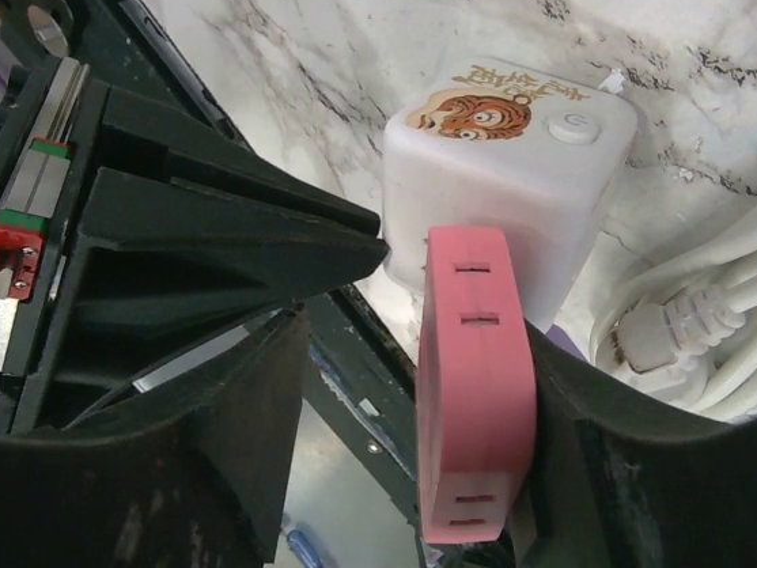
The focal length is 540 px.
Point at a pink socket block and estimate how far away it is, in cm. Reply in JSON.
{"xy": [477, 385], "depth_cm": 9.4}
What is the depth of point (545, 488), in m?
0.084
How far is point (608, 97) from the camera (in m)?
0.152
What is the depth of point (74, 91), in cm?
13.6
